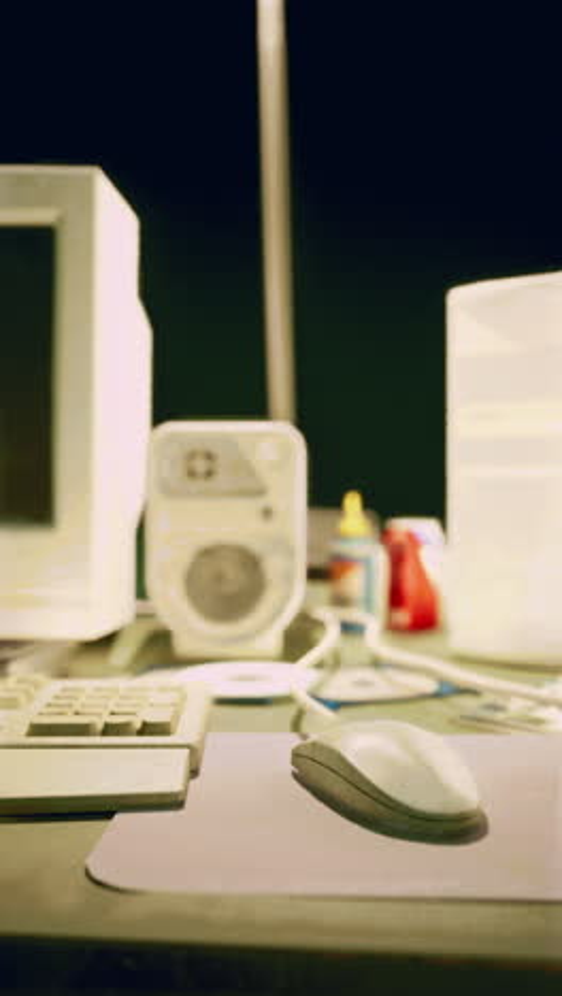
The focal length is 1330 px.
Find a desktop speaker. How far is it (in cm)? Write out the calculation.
Position in the image: (226, 535)
Edges: (226, 422), (226, 658)
Apparent size = 658 - 422 = 236 px
Actual size: about 17.8 cm
Depth = focal length * actual size / apparent size = 1330 * 17.8 / 236 = 100.3 cm
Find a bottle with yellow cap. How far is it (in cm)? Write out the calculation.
Position in the image: (356, 560)
Edges: (354, 492), (358, 628)
Apparent size = sqrt((358 - 354)^2 + (628 - 492)^2) = 136 px
Actual size: about 11.4 cm
Depth = focal length * actual size / apparent size = 1330 * 11.4 / 136 = 111.5 cm
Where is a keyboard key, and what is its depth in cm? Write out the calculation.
Position in the image: (64, 726)
Edges: (28, 726), (101, 724)
Apparent size = sqrt((101 - 28)^2 + (726 - 724)^2) = 73 px
Actual size: about 4.0 cm
Depth = focal length * actual size / apparent size = 1330 * 4.0 / 73 = 72.9 cm
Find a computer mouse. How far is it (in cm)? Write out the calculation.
Position in the image: (392, 779)
Edges: (296, 745), (484, 814)
Apparent size = sqrt((484 - 296)^2 + (814 - 745)^2) = 200 px
Actual size: about 9.9 cm
Depth = focal length * actual size / apparent size = 1330 * 9.9 / 200 = 65.8 cm
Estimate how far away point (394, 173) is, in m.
1.311
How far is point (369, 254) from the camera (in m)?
1.323
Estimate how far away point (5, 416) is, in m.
0.871
